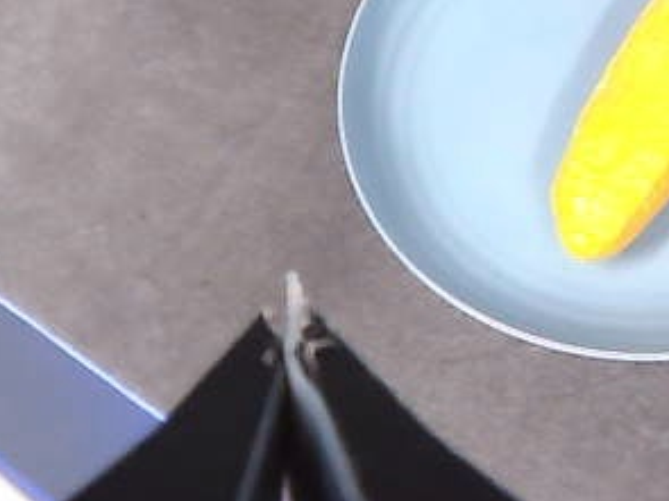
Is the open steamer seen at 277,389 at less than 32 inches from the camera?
This photo doesn't show any open steamer.
How far back from the lens is pixel 434,413 in inches?
13.4 inches.
